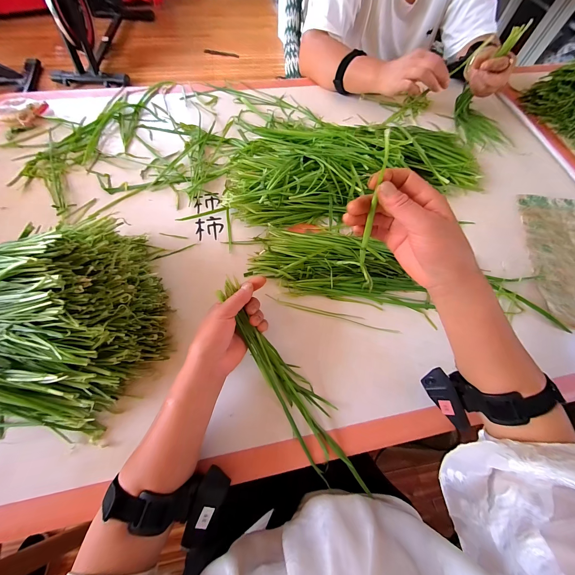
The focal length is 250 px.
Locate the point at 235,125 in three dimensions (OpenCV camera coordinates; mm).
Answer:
(-111, -345, 541)

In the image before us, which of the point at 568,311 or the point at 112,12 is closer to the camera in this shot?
the point at 568,311

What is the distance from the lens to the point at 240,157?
0.466m

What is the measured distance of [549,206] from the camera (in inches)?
19.12

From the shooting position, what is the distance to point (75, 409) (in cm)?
30.1

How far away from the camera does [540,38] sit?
64.89 inches

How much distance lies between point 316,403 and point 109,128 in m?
0.654

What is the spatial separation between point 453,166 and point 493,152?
155 mm

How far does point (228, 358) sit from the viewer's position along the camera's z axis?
0.990 ft

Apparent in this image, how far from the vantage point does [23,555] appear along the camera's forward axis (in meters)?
0.517

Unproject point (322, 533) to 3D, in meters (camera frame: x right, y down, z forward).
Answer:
(0.034, 0.238, 0.246)

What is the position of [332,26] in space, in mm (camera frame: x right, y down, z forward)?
(104, -604, 587)

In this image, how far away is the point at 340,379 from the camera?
364 mm

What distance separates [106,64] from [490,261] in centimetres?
243.8

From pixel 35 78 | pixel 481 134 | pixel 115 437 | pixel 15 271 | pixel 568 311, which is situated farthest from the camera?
pixel 35 78

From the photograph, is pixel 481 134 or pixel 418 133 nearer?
pixel 418 133

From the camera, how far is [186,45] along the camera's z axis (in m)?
1.914

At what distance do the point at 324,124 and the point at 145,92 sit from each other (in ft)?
1.348

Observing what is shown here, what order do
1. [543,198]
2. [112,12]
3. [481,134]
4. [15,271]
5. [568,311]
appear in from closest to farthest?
[15,271] < [568,311] < [543,198] < [481,134] < [112,12]

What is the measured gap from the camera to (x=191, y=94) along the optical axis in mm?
586

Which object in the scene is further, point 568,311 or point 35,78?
point 35,78

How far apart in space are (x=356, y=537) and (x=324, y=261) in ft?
1.033

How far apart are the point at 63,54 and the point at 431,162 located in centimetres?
260.8
